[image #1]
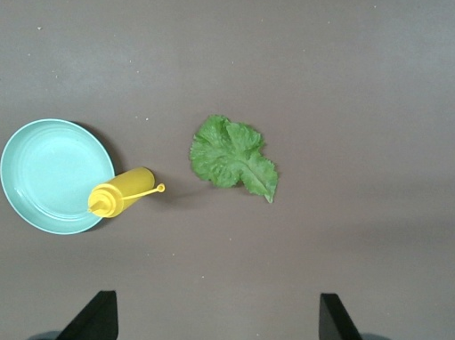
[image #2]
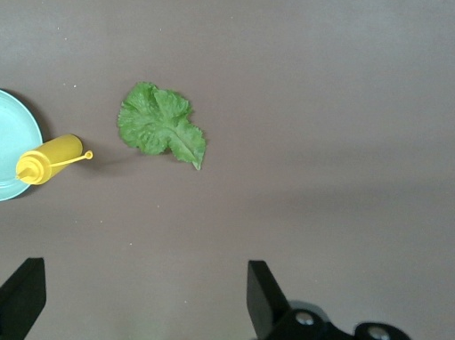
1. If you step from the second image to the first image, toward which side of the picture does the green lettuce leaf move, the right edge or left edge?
right edge
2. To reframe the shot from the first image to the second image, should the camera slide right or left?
right
